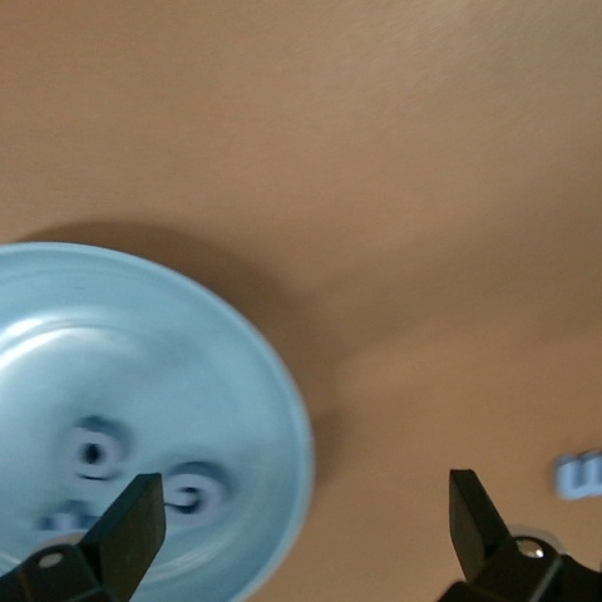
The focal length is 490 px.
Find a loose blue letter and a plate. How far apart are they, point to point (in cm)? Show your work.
Loose blue letter: pixel (590, 472), depth ≈ 26.0 cm
Plate: pixel (10, 378), depth ≈ 21.4 cm
Gap in the image plane ≈ 28.7 cm
Depth gap = 26.0 − 21.4 = 4.6 cm
Distance = √(gap in the image plane² + depth gap²) = √(28.7² + 4.6²) = 29.1 cm
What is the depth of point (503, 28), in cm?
20.1
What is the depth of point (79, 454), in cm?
21.9
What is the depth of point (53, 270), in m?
0.197
